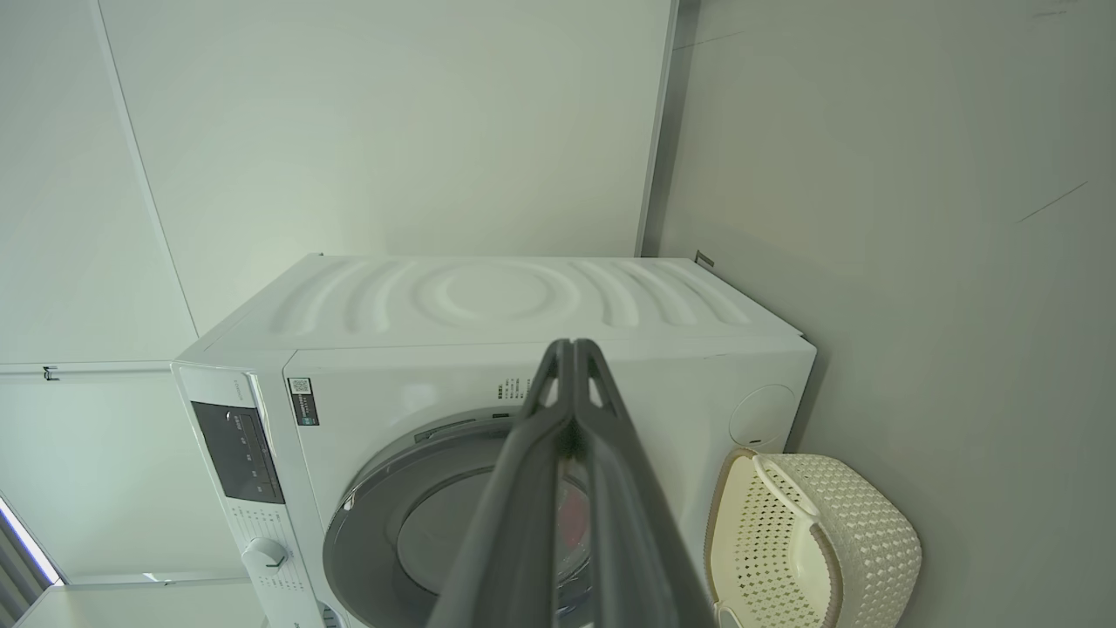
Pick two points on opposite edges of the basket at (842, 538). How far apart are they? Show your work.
Real size ≈ 27.3 cm
Edge pixels: (706, 538), (917, 538)
Size in the image = 917 - 706 = 211 px
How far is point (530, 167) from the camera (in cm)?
98.5
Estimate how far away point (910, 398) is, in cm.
49.9
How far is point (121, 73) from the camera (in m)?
0.756
